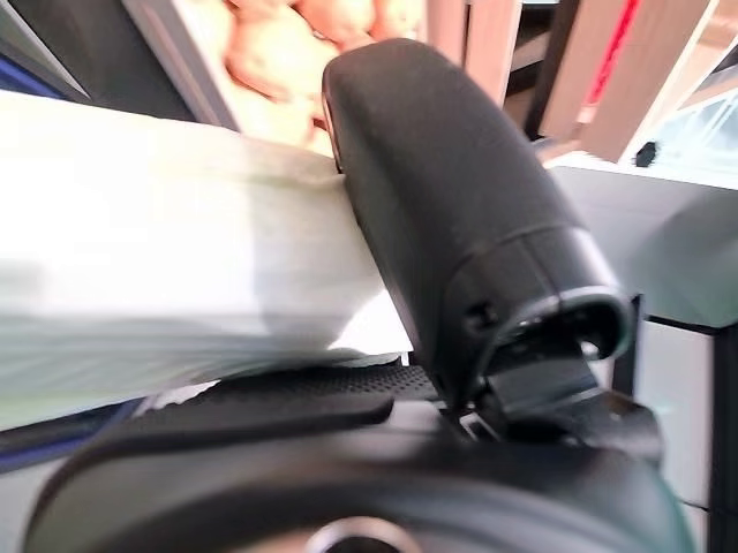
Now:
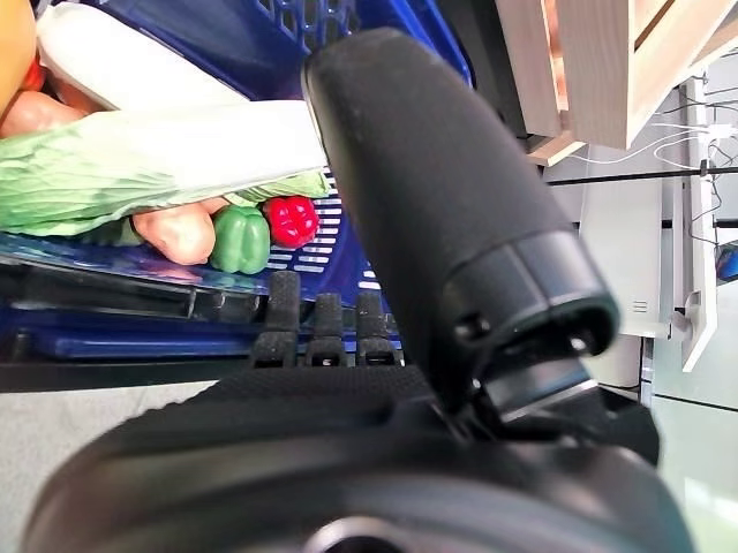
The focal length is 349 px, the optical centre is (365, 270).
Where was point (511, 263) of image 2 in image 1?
moved
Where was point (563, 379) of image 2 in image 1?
on the gripper
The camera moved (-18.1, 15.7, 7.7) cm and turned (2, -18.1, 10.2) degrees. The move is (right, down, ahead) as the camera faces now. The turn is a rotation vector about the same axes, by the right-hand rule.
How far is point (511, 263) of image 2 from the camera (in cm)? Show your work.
In image 1: it moved, so can't triangulate
Depth by eye ~ 5.5 cm
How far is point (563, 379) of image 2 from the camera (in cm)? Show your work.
In image 1: it moves with the camera, so can't triangulate
Depth by eye ~ 5.8 cm
